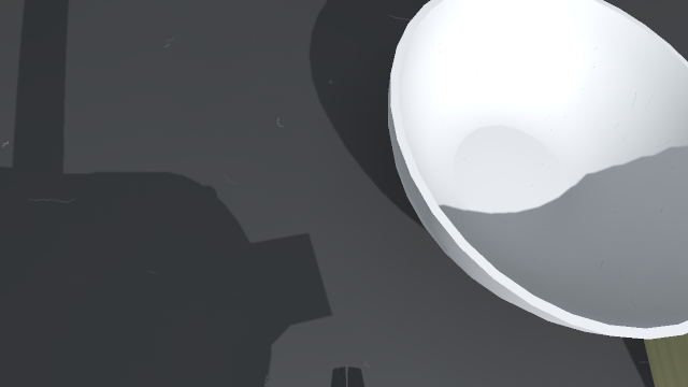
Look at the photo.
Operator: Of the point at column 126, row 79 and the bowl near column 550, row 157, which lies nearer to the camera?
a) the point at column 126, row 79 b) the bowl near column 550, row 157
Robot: a
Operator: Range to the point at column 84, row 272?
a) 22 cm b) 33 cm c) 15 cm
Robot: c
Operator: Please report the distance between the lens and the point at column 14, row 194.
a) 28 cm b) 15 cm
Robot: b
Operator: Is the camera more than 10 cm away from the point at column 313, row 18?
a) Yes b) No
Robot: a
